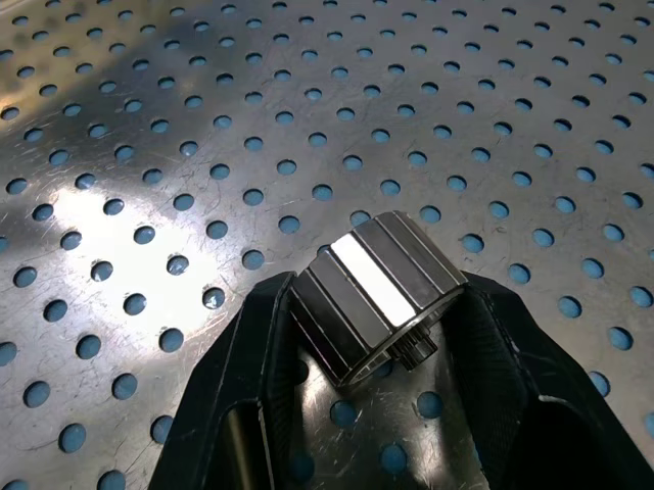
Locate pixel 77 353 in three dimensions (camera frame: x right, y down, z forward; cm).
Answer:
(-5.9, 2.6, 9.8)

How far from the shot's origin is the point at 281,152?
12.6 cm

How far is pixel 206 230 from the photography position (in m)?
0.11

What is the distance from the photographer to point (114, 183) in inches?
4.77

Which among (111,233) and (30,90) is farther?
(30,90)

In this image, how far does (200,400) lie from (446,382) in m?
0.06

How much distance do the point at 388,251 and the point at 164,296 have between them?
60 mm

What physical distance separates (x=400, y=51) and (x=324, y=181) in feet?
0.22

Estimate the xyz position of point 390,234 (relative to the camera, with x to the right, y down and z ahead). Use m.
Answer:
(0.015, -0.003, 0.088)

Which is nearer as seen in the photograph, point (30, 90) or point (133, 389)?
point (133, 389)

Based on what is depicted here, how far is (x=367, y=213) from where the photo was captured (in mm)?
116

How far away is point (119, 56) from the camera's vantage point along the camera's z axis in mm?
150

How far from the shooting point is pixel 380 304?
7.9cm

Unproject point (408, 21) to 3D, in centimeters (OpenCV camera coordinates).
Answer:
(3.5, -8.8, 15.6)

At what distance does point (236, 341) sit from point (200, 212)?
0.06 metres

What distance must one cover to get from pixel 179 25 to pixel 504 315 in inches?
6.25

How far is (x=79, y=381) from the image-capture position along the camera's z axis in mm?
94

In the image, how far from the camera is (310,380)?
9.5 cm

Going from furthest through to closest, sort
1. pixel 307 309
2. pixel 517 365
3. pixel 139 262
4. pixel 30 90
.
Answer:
pixel 30 90 → pixel 139 262 → pixel 307 309 → pixel 517 365

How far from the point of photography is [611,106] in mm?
135

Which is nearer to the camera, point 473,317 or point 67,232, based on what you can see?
point 473,317

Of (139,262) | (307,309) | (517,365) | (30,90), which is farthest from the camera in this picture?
(30,90)

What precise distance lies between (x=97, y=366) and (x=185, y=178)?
2.27 inches
